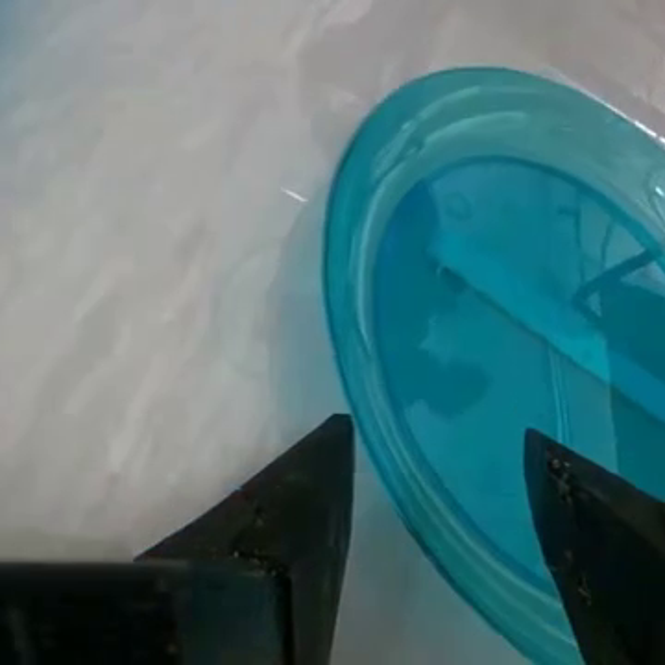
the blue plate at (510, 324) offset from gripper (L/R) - Right by 2.9 centimetres
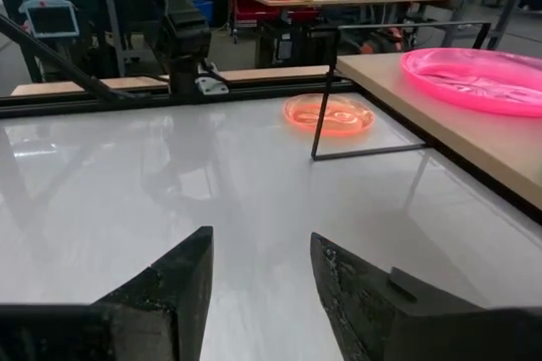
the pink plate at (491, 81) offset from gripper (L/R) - Right by 23.6 centimetres
